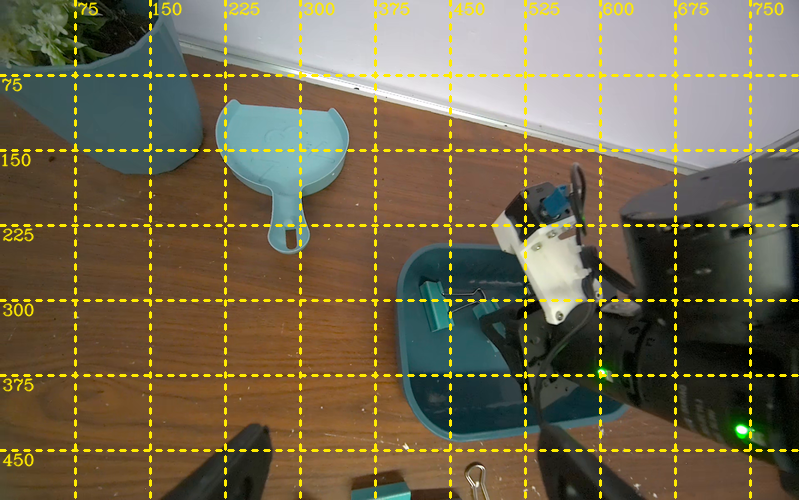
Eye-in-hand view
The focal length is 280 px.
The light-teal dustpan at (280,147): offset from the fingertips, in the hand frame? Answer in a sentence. Using the gripper's own axes, the move from the fingertips to the light-teal dustpan at (280,147) is 14.3cm to the left, 5.6cm up and 30.1cm forward.
